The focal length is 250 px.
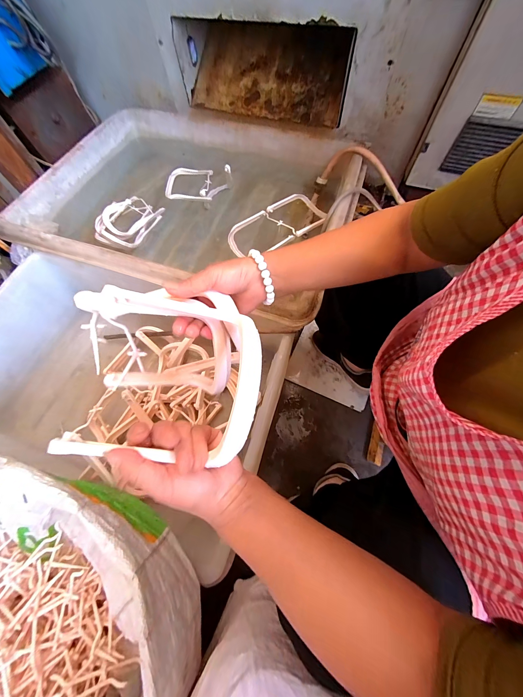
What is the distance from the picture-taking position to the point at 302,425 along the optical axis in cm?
78.1

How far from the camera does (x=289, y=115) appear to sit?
941 millimetres

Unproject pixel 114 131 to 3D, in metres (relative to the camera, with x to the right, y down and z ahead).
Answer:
(-0.629, -0.933, 1.010)

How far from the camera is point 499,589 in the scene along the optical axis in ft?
0.62

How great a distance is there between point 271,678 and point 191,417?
502mm

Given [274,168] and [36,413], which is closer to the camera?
[36,413]

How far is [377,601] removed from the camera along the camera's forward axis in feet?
0.70

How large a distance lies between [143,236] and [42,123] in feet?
2.37

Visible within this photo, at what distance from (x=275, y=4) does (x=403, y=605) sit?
1363 mm

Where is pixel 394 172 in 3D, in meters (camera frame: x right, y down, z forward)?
(0.575, -0.767, 1.033)

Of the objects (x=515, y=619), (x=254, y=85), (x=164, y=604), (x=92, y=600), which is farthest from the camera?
(x=254, y=85)

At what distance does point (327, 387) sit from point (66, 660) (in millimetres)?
746

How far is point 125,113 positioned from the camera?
1016 millimetres

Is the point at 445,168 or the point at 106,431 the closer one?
the point at 106,431

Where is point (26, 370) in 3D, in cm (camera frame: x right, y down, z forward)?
(-74.6, 6.4, 79.7)

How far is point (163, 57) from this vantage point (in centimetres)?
90.3

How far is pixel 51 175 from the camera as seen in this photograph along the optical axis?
873 mm

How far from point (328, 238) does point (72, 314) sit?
0.94 meters

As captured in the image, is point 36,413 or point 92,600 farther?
point 36,413

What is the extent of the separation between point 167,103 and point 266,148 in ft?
1.65

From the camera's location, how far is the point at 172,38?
83.7 centimetres

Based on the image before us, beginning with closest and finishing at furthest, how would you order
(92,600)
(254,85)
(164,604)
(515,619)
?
(515,619), (164,604), (92,600), (254,85)

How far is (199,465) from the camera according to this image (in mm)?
237
